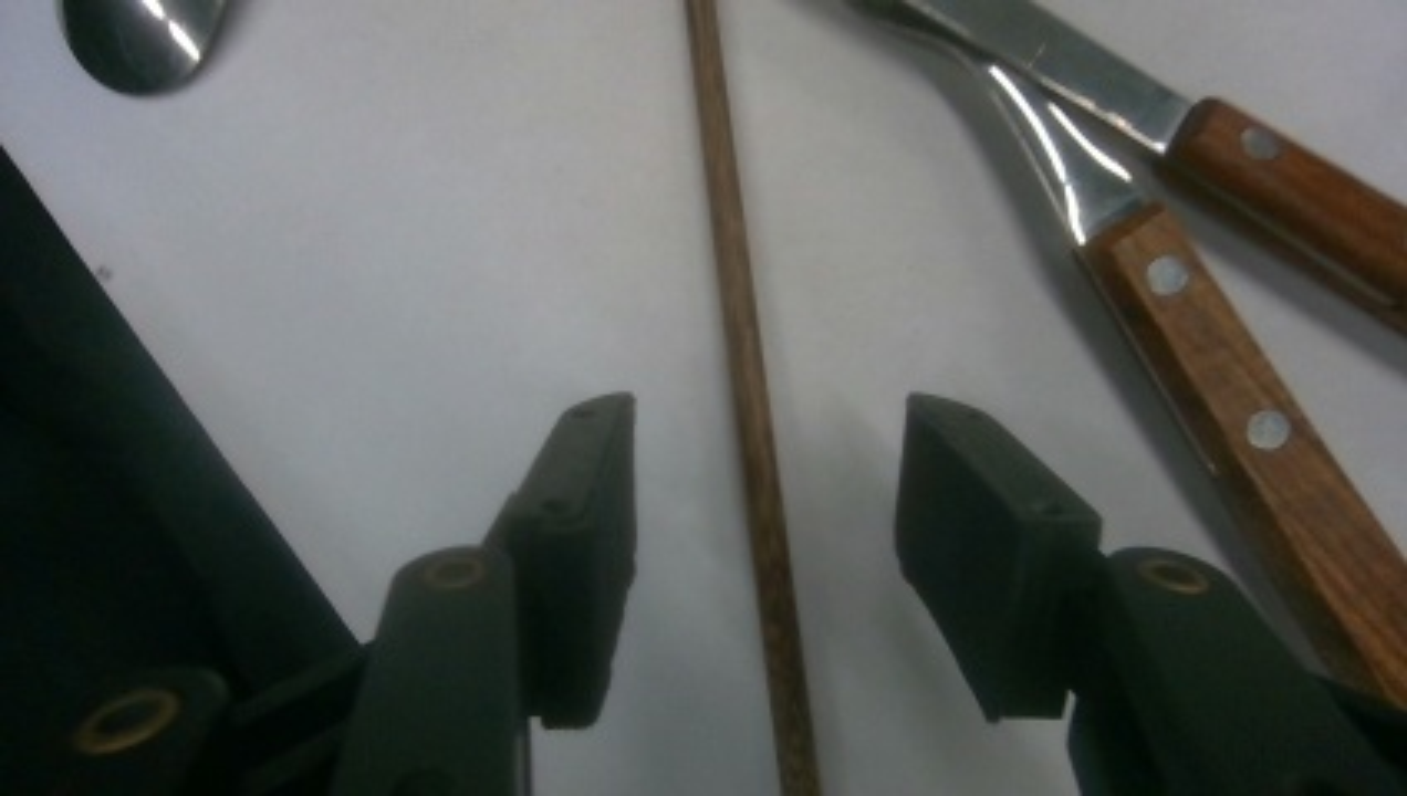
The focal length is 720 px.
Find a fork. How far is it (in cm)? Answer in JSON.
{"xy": [1199, 333], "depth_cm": 10.6}
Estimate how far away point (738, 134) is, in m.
0.13
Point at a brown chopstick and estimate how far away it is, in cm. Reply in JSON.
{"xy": [748, 399], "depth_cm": 12.3}
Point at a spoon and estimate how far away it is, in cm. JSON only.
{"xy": [144, 38], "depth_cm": 13.8}
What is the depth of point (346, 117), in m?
0.13
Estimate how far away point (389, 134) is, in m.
0.13
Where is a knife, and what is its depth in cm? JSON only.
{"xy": [1166, 114], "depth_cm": 11.2}
